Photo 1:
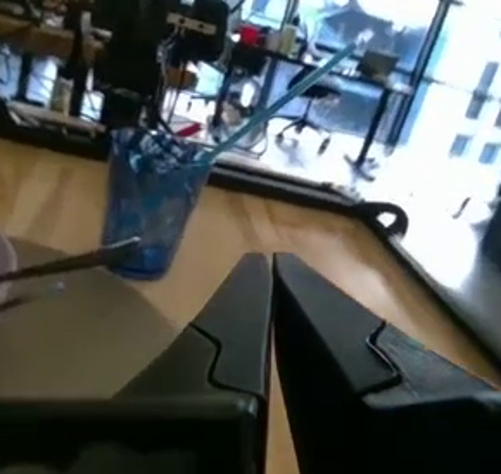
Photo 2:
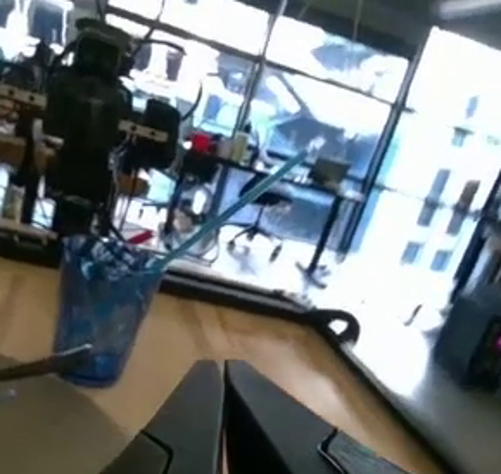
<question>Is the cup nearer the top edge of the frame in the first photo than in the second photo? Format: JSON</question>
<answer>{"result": "yes"}</answer>
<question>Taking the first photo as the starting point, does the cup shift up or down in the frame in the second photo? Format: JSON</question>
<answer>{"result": "down"}</answer>
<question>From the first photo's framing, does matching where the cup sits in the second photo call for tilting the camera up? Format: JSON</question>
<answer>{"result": "yes"}</answer>
